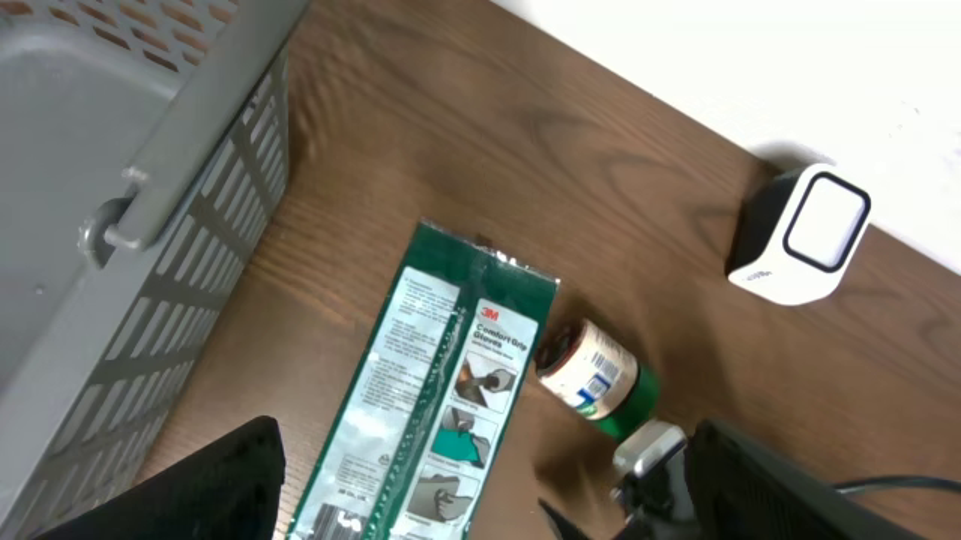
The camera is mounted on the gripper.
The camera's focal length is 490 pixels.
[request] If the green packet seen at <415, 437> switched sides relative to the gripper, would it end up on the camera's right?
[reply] Yes
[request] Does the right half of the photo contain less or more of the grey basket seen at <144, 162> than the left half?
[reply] Less
